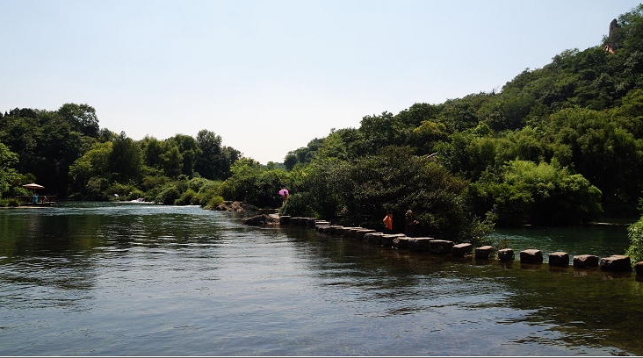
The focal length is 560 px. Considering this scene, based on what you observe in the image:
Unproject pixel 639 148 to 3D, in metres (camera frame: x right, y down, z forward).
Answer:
(22.29, -2.12, 39.25)

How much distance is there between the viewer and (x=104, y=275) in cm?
1274

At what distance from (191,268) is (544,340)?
8.94 m

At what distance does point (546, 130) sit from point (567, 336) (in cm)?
3829

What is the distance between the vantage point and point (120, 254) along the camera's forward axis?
54.6ft

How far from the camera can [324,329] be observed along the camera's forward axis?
25.9 feet

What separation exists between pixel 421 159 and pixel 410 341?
1454cm

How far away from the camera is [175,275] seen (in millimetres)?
12715

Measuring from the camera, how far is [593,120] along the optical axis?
39.5 meters

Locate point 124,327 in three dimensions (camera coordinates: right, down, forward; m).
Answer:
(-2.89, 2.19, 8.12)

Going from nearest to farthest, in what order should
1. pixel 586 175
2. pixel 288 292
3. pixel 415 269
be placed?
pixel 288 292
pixel 415 269
pixel 586 175

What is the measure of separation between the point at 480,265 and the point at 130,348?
931 centimetres

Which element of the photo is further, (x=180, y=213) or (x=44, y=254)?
(x=180, y=213)

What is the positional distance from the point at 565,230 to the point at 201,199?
122ft

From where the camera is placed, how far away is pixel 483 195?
29.7 metres

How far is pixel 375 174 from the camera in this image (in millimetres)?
21382

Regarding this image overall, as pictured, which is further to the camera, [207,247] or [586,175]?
[586,175]

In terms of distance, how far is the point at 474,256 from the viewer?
15.4 meters

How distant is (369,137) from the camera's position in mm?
56744

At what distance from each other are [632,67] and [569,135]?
2457 centimetres

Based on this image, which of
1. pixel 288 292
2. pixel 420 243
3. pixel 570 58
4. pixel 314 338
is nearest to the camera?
pixel 314 338

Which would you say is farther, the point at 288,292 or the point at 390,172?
the point at 390,172

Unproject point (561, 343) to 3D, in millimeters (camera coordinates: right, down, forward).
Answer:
(3074, 2108, 7181)
